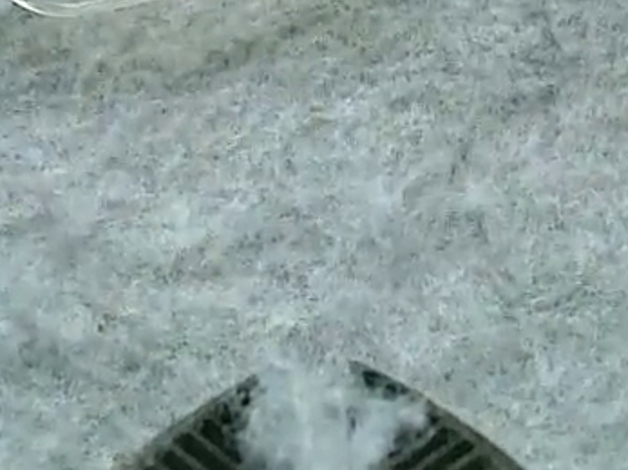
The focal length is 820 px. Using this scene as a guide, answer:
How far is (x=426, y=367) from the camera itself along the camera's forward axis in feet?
0.59

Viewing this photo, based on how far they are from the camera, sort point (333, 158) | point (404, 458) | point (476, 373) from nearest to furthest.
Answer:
1. point (404, 458)
2. point (476, 373)
3. point (333, 158)

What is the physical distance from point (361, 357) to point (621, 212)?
0.236 ft

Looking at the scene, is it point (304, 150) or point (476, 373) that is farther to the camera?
point (304, 150)

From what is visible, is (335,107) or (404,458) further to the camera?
(335,107)

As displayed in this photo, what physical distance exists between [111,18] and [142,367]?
0.315ft

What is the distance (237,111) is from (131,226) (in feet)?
0.13

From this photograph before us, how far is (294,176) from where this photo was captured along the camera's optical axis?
201 millimetres

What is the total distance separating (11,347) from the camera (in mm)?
188

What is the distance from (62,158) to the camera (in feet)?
0.68

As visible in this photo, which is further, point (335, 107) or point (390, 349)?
point (335, 107)

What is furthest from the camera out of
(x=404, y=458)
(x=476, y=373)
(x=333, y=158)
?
(x=333, y=158)

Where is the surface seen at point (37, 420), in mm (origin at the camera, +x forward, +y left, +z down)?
(181, 61, 41)

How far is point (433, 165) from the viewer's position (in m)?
0.20

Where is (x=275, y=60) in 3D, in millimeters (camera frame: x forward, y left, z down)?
(214, 10, -45)

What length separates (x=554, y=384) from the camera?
0.18 m

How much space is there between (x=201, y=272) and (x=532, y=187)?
3.24 inches

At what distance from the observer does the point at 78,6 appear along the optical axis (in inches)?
8.79

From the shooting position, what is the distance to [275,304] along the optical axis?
189mm

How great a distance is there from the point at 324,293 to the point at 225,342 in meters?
0.03

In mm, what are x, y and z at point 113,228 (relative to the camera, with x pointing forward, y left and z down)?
(198, 48, -1)

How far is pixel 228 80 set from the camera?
0.697ft
